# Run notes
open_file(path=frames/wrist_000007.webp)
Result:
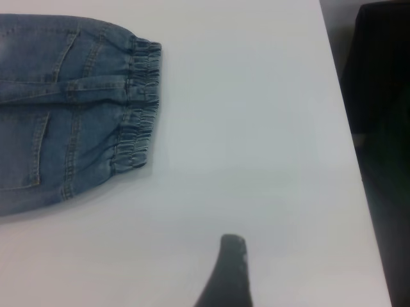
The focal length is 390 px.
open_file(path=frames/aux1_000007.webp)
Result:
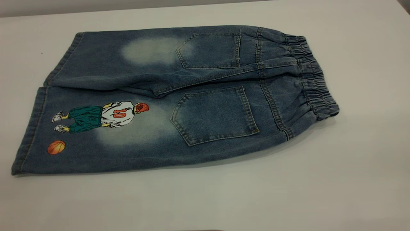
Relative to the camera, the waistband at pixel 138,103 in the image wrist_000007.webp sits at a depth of 51.3 cm.
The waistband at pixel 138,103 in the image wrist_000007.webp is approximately 3.9 cm in width.
